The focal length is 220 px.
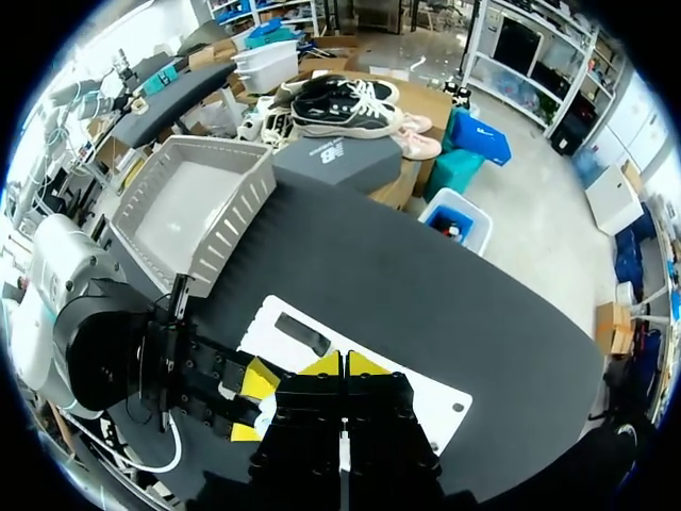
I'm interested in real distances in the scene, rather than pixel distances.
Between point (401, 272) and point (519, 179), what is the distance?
5.766 feet

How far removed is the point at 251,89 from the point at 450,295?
1.714 metres

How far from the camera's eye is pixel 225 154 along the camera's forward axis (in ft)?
1.061

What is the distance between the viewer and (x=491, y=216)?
116.4 cm

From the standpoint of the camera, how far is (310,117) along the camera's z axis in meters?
0.470

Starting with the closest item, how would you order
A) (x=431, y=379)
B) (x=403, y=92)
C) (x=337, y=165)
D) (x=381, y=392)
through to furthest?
(x=381, y=392) < (x=431, y=379) < (x=337, y=165) < (x=403, y=92)

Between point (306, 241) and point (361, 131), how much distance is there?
381 mm

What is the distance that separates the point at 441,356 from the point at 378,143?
0.521 meters

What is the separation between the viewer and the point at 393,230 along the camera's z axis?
1.001ft

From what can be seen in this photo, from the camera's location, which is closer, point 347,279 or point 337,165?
point 347,279

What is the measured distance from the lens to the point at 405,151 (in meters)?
0.625

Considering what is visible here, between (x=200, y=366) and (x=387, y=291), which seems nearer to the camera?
(x=200, y=366)

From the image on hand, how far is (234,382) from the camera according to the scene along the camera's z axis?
0.110 meters

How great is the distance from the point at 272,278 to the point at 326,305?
0.081 metres

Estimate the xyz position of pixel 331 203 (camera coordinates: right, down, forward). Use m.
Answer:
(-0.021, -0.095, 0.325)

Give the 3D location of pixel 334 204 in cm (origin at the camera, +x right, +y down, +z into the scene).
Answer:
(-1.6, -9.3, 32.4)

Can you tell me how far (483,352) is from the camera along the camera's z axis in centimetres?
24.2

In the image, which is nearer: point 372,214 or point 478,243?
point 372,214

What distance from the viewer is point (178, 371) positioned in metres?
0.121

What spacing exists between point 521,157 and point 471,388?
211.5cm

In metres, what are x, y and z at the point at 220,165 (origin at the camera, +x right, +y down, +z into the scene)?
(-0.244, -0.200, 0.359)

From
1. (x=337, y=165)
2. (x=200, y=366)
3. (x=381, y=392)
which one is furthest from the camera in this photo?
(x=337, y=165)

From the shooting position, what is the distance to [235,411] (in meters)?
0.118
